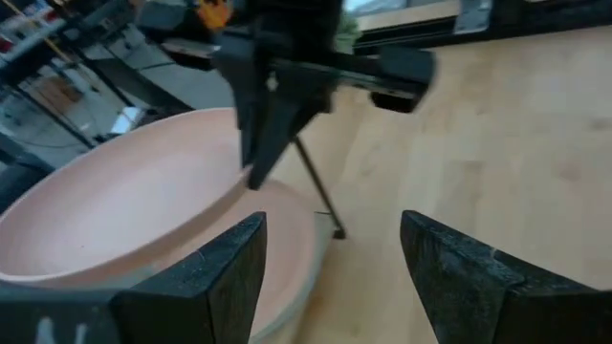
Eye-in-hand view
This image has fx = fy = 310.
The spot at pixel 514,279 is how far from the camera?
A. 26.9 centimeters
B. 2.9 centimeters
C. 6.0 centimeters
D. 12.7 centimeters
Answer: C
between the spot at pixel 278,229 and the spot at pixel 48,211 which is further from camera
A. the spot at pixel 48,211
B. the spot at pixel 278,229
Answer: B
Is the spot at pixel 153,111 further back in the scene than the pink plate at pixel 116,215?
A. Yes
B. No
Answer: A
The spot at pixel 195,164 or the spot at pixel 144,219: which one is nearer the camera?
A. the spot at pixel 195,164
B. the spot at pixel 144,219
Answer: B
